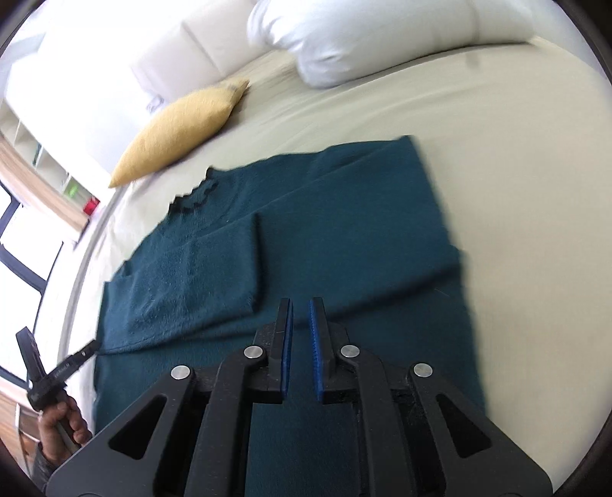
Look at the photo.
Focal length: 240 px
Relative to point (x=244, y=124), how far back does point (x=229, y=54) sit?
26.8 inches

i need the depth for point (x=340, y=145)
9.9 inches

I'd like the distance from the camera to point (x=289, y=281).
7.4 inches

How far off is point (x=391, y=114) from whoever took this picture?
10.1 inches

